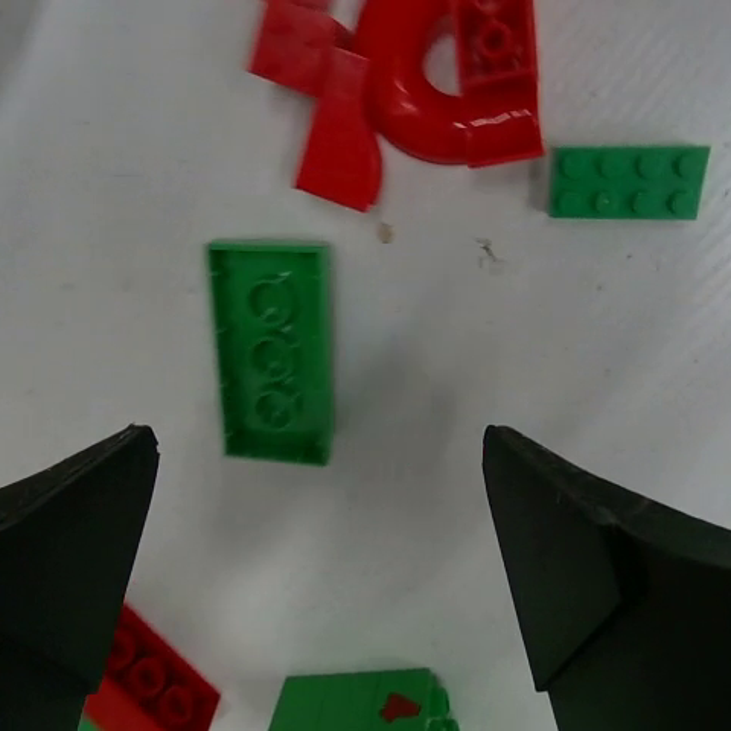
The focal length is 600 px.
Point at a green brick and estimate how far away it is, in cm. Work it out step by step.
Pixel: (654, 183)
Endpoints: (552, 183), (702, 183)
Size in pixels = 702 - 552 = 150 px
Physical size ≈ 3.2 cm
Distance = focal length * physical size / size in pixels = 600 * 3.2 / 150 = 12.8 cm
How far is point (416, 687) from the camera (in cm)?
20.5
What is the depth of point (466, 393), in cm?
16.9
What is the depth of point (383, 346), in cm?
16.8
